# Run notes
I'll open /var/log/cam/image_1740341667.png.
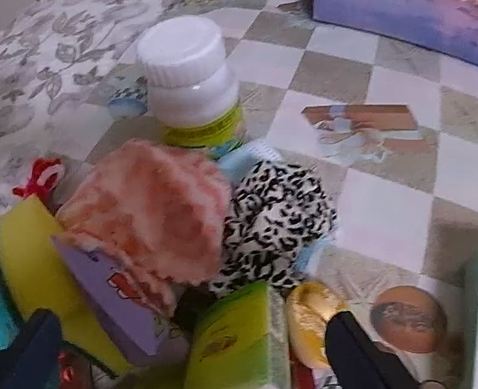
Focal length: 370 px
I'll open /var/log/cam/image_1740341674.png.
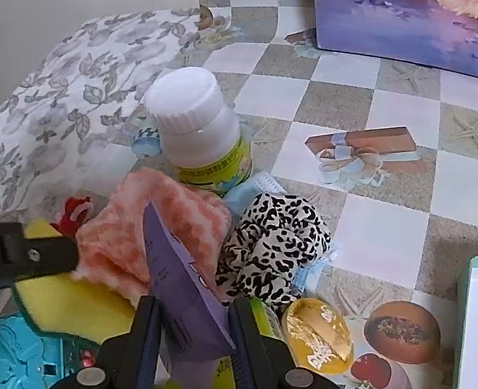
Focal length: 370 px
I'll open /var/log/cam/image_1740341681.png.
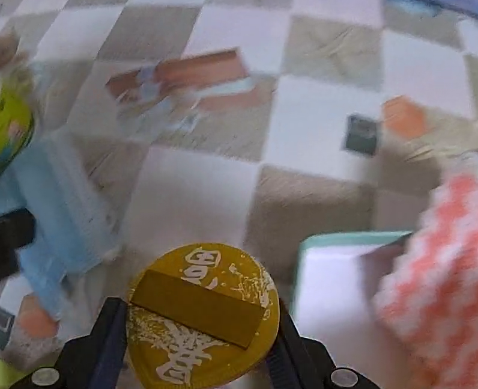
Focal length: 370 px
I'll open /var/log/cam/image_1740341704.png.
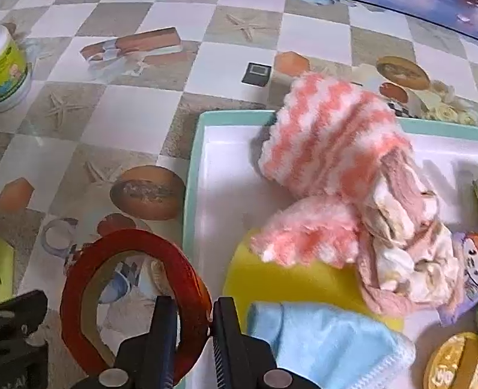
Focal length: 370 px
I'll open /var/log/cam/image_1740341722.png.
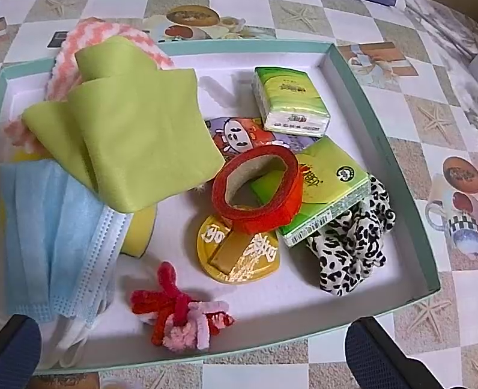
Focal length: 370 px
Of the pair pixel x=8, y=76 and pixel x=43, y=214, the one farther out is pixel x=8, y=76.
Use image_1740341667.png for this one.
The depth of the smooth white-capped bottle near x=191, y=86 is 0.199 meters.
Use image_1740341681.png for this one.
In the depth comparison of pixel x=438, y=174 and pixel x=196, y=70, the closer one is pixel x=438, y=174.
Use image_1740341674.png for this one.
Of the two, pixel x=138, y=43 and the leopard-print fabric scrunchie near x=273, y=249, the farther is pixel x=138, y=43.
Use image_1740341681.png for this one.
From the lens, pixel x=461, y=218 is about 0.138 meters away.
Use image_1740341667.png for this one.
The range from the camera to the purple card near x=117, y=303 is 0.129 meters.
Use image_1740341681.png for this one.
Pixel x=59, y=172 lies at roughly 0.191 meters from the camera.
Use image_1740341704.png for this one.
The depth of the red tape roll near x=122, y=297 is 0.210 meters.
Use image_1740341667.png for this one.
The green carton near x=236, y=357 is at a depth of 0.145 meters.
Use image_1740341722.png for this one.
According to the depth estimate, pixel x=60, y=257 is 0.172 meters from the camera.
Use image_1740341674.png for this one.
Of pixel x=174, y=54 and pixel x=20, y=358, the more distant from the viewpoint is pixel x=174, y=54.
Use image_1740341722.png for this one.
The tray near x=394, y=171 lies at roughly 0.264 meters from the camera.
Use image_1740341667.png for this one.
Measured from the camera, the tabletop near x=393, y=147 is 0.265 meters away.
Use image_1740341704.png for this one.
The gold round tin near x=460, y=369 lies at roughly 0.171 meters from the camera.
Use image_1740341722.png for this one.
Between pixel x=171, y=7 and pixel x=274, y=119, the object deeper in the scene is pixel x=171, y=7.
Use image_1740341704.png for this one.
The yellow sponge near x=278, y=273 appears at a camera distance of 0.180 meters.
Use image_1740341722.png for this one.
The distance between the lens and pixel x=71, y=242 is 0.174 meters.
